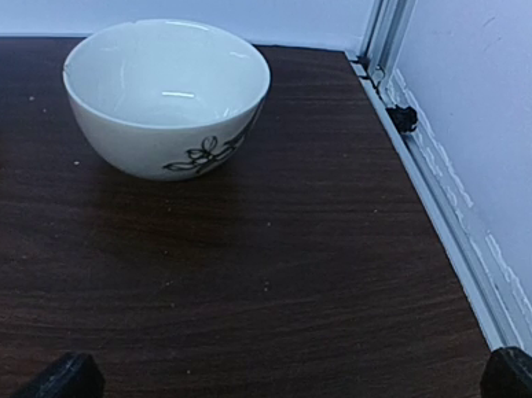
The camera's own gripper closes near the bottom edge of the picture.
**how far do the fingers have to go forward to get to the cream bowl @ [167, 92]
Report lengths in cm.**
The cream bowl @ [167, 92]: 22.6 centimeters.

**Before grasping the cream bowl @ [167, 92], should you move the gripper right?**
No.

